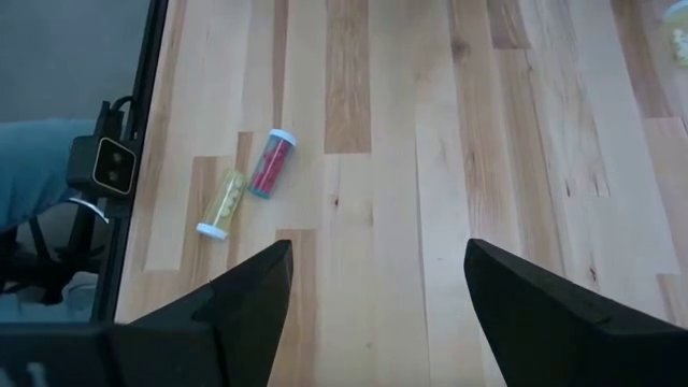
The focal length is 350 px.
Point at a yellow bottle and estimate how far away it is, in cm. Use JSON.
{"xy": [213, 226], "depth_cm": 30.5}
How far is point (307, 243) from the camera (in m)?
0.318
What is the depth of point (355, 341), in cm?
29.3
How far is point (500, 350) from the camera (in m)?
0.087
